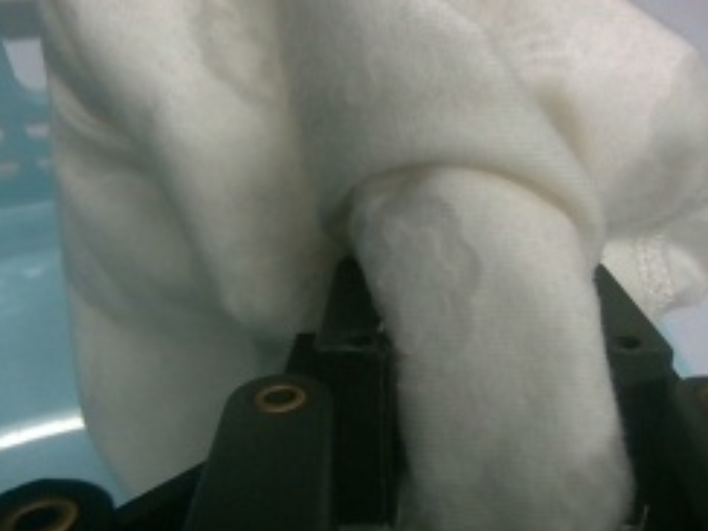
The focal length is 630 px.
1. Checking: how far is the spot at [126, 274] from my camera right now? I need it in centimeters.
About 12.3 centimeters.
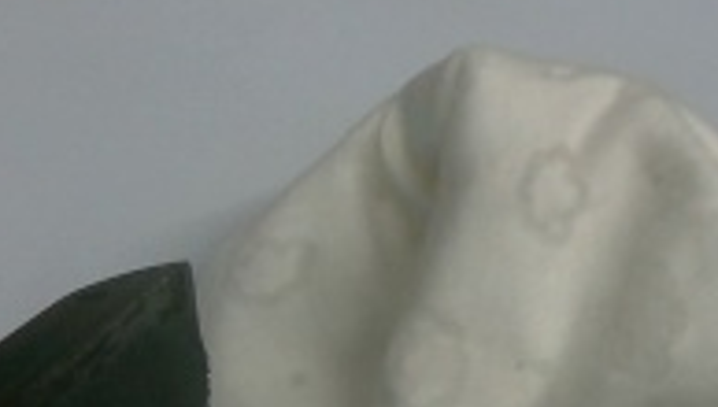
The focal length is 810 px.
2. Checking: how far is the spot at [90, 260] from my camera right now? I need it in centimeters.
About 21.7 centimeters.
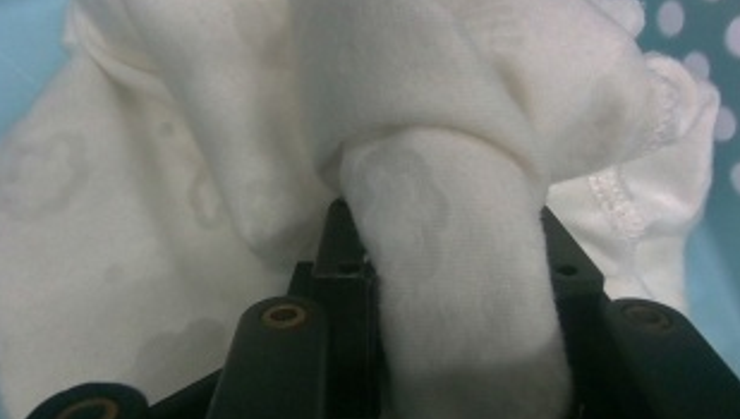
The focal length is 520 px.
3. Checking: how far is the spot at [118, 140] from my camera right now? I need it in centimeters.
About 12.5 centimeters.
